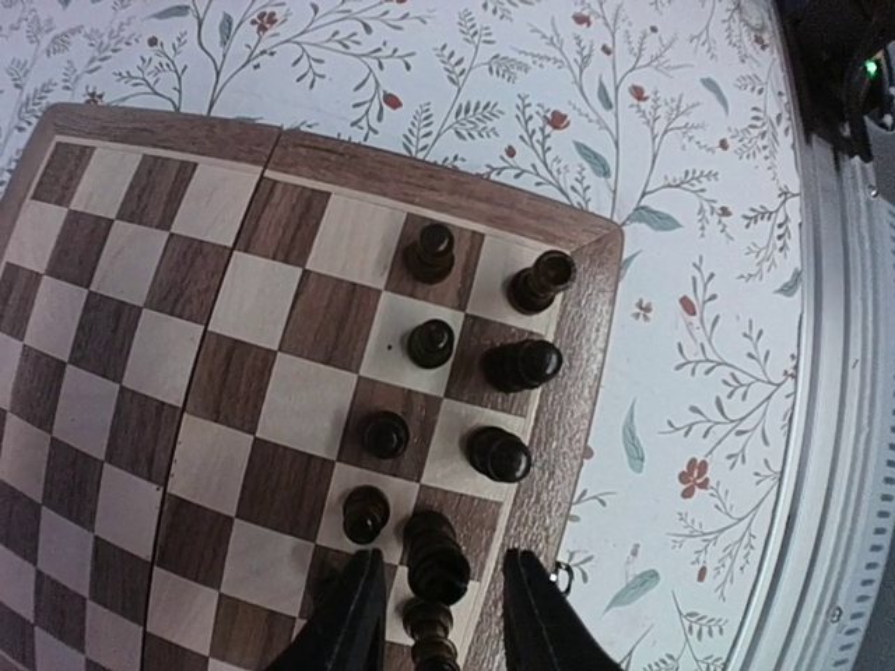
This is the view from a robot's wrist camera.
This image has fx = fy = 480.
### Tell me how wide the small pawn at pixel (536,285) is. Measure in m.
0.012 meters.

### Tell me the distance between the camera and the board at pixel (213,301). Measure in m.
0.158 meters.

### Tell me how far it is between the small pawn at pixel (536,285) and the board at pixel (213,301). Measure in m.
0.112 meters.

